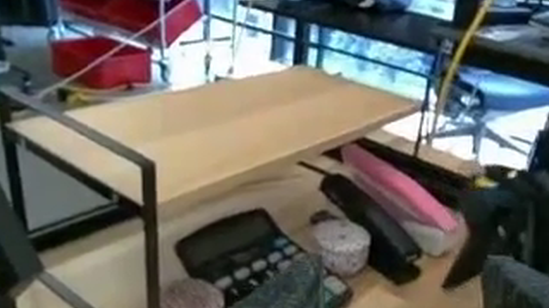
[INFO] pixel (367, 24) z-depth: 256.0 cm
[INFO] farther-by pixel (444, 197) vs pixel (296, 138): 22.1 cm
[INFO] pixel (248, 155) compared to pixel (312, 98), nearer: pixel (248, 155)
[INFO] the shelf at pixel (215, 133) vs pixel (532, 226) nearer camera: pixel (532, 226)
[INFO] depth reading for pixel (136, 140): 50.4 cm
